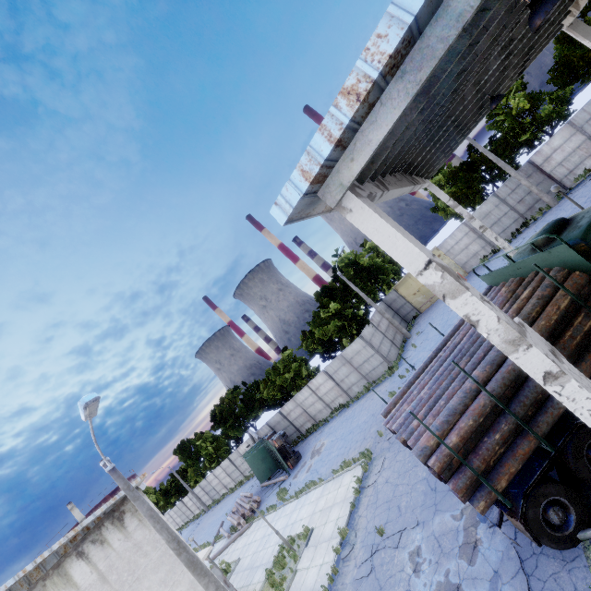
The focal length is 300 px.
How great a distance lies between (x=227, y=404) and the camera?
43.3 m

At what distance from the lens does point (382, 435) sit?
1662 centimetres

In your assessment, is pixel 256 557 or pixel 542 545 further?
pixel 256 557

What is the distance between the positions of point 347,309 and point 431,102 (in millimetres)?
23720

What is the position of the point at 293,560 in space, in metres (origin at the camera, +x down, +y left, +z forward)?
(12.65, 0.11, 14.13)

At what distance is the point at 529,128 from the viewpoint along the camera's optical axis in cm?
2369

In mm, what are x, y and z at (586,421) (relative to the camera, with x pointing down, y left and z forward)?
(1511, -3493, 3543)

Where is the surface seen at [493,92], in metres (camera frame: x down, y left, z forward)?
(-7.62, -7.45, 11.11)

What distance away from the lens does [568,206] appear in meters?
20.0

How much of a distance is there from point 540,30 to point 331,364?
23.8 m

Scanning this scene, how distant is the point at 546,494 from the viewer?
20.1 ft

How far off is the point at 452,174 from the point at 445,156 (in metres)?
17.2

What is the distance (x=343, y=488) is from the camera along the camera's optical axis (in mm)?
15719

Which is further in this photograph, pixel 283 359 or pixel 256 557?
pixel 283 359

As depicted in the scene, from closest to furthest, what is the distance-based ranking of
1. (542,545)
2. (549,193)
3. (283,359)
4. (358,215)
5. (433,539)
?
(358,215) < (542,545) < (433,539) < (549,193) < (283,359)

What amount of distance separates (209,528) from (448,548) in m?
37.1

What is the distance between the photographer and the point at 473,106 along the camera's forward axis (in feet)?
34.6

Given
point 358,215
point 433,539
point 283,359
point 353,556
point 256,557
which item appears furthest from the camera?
point 283,359

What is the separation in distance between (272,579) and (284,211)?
59.2 feet

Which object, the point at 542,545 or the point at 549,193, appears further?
the point at 549,193

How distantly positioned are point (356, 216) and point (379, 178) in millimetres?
2785

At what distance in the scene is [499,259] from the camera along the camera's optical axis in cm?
2347

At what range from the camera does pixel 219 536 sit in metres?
27.6
